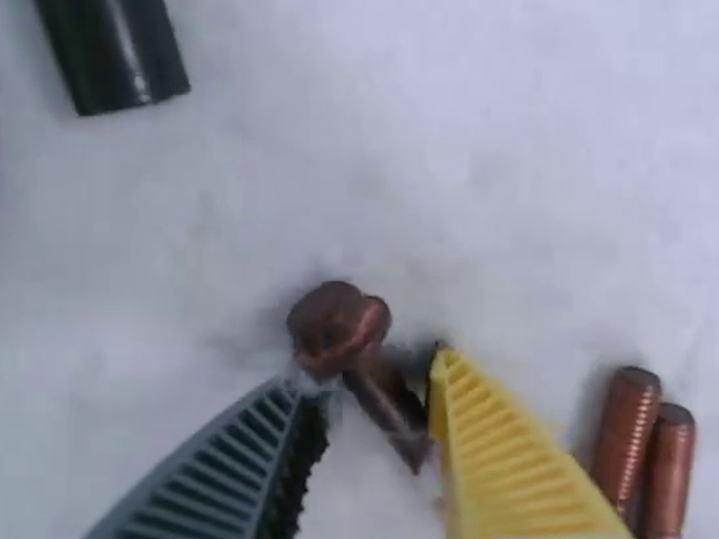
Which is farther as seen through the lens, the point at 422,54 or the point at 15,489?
the point at 15,489

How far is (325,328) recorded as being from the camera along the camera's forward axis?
11.1 cm

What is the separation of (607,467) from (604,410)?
0.012 meters

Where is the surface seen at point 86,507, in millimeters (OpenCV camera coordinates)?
(-62, 54, 137)

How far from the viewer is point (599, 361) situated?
13.0 cm

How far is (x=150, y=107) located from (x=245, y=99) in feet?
0.056

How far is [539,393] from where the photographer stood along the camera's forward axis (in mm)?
132

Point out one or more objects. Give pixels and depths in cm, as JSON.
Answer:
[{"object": "copper bolt", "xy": [344, 330], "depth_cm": 11.1}, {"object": "loose black sleeve", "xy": [106, 27], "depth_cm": 8.9}]

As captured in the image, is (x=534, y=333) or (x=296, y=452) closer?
(x=296, y=452)

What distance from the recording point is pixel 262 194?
0.377 ft

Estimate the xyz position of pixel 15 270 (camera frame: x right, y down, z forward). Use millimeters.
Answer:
(-67, 0, 117)

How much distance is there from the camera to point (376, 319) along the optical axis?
11.2 centimetres

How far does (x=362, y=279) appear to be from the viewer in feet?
0.399

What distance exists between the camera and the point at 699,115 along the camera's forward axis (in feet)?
0.382

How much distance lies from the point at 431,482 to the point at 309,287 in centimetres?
5.6

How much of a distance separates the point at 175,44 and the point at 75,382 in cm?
7.4

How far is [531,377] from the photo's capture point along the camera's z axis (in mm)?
131
